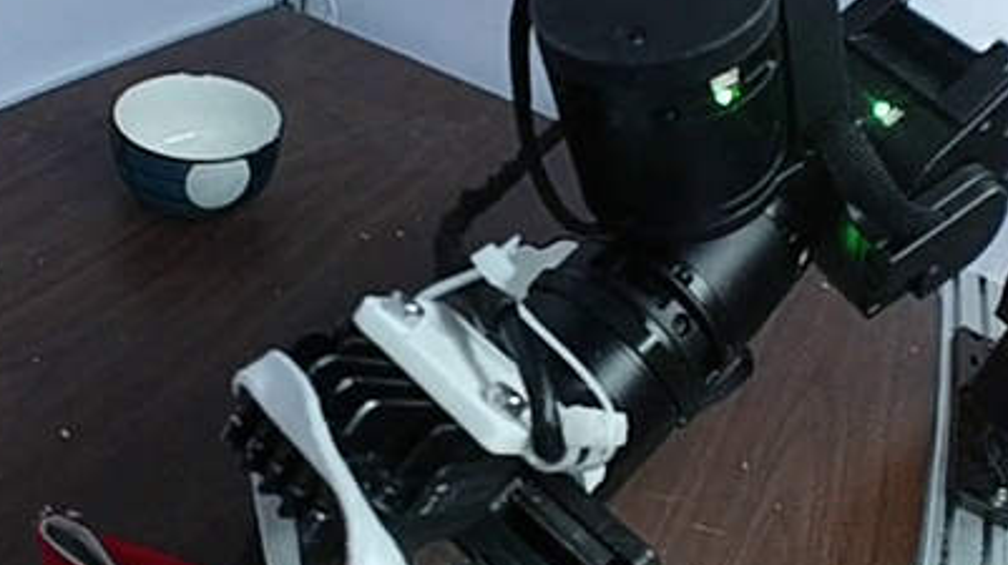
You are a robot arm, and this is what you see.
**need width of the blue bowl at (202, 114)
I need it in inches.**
4.0 inches or so.

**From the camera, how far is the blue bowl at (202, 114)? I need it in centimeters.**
The camera is 56.8 centimeters from the blue bowl at (202, 114).

